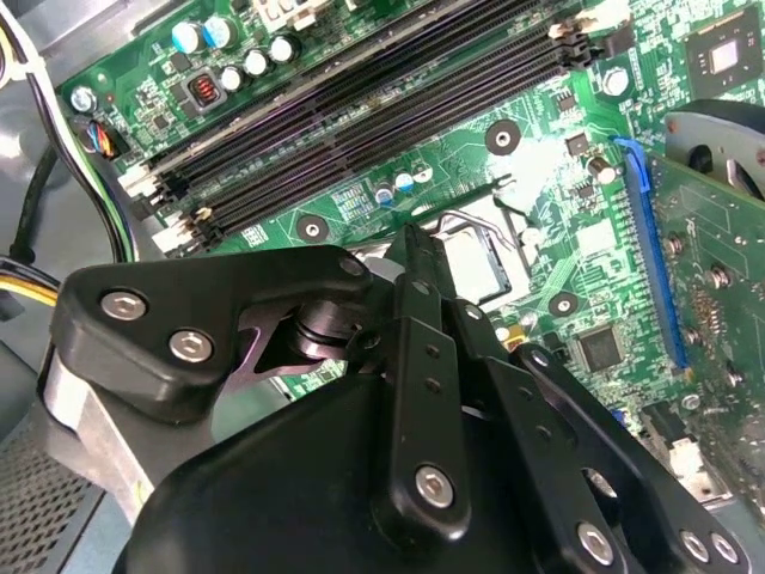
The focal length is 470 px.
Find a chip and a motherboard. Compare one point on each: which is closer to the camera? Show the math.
Chip: at (599, 346), depth ≈ 20.3 cm
Motherboard: at (258, 124), depth ≈ 15.1 cm
Depths: 15.1 < 20.3
Closer: motherboard
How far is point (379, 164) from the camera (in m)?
0.165
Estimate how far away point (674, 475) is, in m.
0.208
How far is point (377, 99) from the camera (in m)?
0.154
